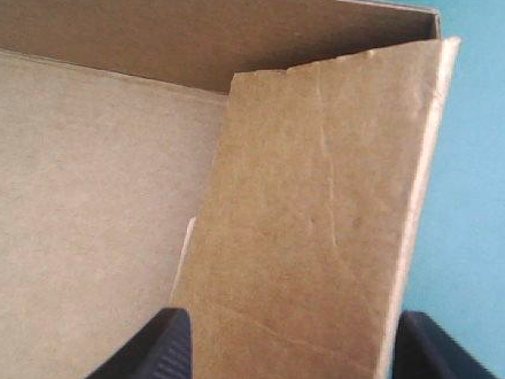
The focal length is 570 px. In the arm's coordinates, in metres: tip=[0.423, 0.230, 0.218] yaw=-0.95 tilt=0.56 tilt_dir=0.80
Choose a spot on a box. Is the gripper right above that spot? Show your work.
Box: at (107, 101)
Spot straight below the gripper: (320, 329)
Error right in the image ≈ -0.104 m
Error up in the image ≈ 0.106 m
Image right, in the arm's axes = (cos(yaw), sin(yaw)) = (cos(-0.95), sin(-0.95)) = (0.582, -0.813)
Image up, in the arm's axes = (-sin(yaw), cos(yaw)) = (0.813, 0.582)
Move = error right × image right + error up × image up = -0.104 × (0.582, -0.813) + 0.106 × (0.813, 0.582) = (0.026, 0.146) m
Goal = tip + move = (0.423, 0.230) + (0.026, 0.146) = (0.449, 0.376) m
Length of the move = √(0.026² + 0.146²) = 0.148 m
Lined up (within 0.02 m)? 0.148 ≥ 0.02, so no
